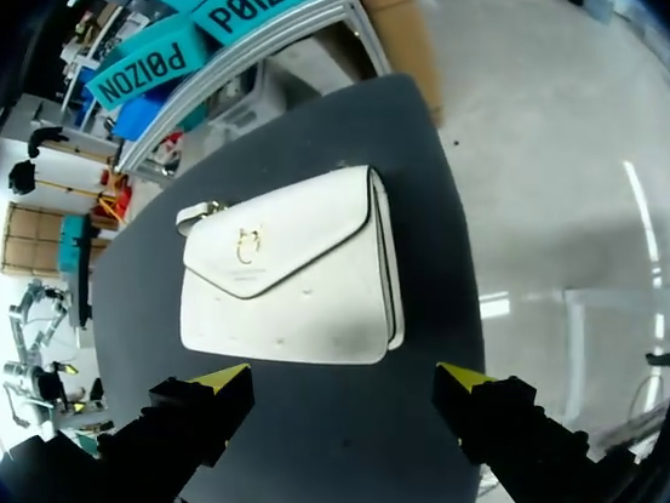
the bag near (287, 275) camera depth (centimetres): 16.8
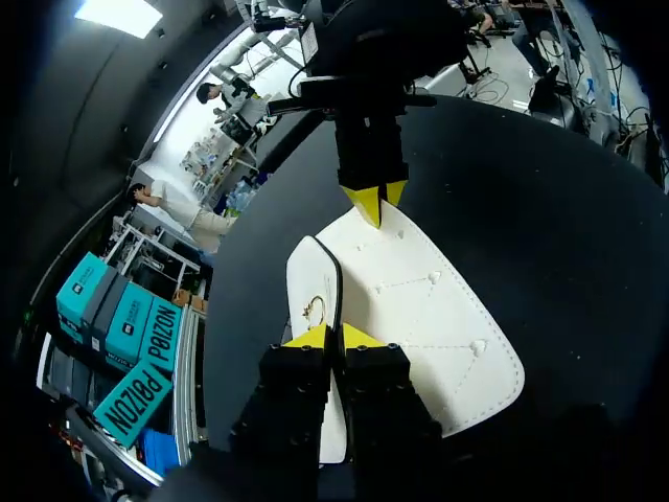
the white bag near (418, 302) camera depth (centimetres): 12.9
